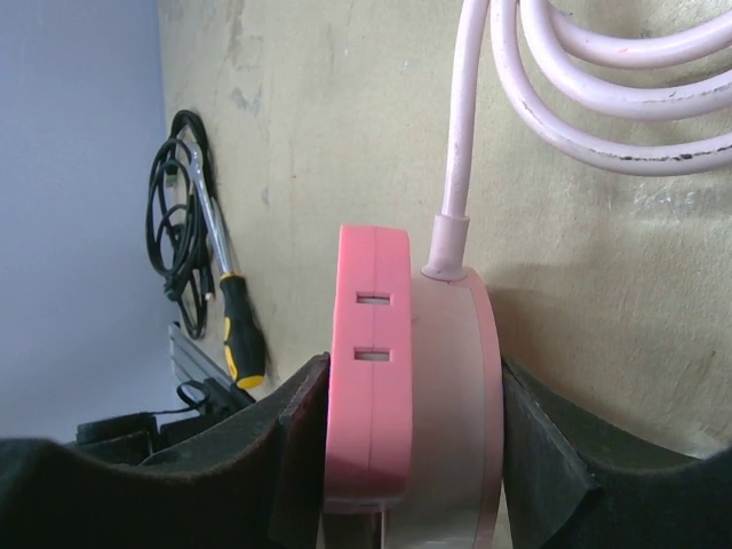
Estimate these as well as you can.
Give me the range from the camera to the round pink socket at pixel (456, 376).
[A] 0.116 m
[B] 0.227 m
A
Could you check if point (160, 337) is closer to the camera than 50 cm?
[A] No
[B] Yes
A
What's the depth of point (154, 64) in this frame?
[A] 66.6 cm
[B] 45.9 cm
A
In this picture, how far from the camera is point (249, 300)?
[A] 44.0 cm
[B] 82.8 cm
A
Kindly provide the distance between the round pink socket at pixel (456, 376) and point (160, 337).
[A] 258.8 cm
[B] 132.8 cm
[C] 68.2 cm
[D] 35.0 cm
C
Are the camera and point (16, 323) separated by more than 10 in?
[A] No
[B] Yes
B
